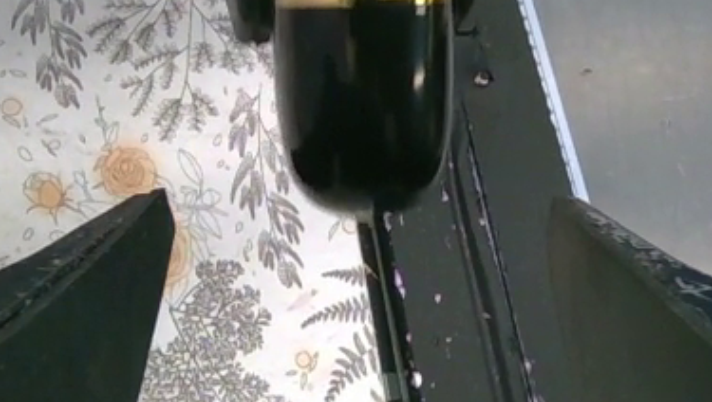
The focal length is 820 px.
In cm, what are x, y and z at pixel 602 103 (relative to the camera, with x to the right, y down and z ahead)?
(15.5, -6.2, 50.6)

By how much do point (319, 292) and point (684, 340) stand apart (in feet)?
1.09

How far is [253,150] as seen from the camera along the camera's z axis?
429mm

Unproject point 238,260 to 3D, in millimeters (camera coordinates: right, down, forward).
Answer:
(-58, 28, 408)

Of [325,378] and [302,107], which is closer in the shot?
[302,107]

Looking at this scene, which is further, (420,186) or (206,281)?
(206,281)

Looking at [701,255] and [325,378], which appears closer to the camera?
[325,378]

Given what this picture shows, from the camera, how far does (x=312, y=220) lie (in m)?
0.43

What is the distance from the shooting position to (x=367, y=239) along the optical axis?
1.418ft

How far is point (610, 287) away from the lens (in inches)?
4.48

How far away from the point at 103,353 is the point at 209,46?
1.121ft

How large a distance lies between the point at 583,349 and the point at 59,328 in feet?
0.25

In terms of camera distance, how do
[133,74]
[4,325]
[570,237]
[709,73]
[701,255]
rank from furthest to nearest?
[709,73], [701,255], [133,74], [570,237], [4,325]

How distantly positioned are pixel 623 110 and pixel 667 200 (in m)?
0.06

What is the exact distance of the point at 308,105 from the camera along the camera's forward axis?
95mm

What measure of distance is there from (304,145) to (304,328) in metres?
0.32

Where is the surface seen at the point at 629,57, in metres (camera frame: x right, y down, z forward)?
(0.179, -0.094, 0.526)

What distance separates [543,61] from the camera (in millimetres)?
503

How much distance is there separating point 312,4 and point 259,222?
0.33 metres

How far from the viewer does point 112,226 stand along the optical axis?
0.12 meters

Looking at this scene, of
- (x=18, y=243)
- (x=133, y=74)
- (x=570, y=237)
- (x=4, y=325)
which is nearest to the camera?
(x=4, y=325)

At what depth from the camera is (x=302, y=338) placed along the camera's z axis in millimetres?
406

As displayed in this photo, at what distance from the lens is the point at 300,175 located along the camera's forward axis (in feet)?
0.33
